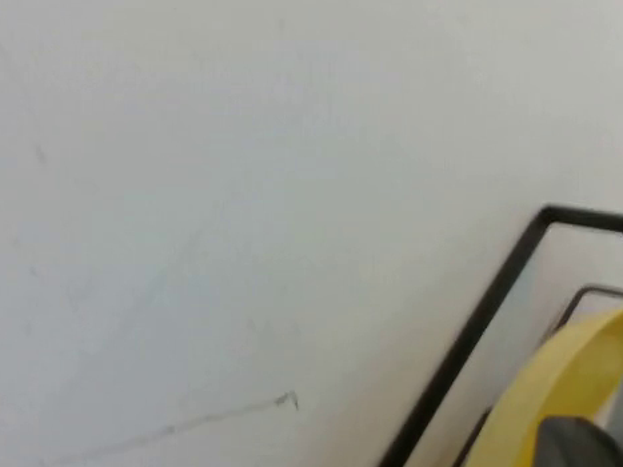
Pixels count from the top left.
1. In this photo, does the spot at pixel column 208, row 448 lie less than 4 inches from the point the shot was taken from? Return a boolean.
false
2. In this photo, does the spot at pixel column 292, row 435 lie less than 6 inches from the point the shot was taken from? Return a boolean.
false
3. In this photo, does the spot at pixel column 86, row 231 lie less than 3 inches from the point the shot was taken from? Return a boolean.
false
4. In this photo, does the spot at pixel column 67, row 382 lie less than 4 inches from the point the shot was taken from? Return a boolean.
false
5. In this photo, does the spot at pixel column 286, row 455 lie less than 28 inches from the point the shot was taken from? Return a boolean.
true
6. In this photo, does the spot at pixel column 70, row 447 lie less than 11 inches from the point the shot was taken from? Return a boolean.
true
